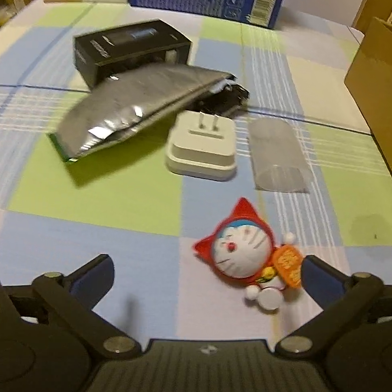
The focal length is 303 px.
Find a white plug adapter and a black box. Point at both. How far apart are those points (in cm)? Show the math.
White plug adapter: pixel (203, 149), depth ≈ 25.9 cm
Black box: pixel (132, 49), depth ≈ 31.0 cm
Gap in the image plane ≈ 14.6 cm
Depth gap = 31.0 - 25.9 = 5.1 cm
Straight-line distance = √(gap in the image plane² + depth gap²) = √(14.6² + 5.1²) = 15.5 cm
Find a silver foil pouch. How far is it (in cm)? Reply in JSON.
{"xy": [136, 110], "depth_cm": 25.1}
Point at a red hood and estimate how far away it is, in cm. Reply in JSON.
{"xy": [243, 209], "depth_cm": 20.5}
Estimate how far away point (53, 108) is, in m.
0.298
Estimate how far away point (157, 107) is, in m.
0.260
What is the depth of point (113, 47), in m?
0.308
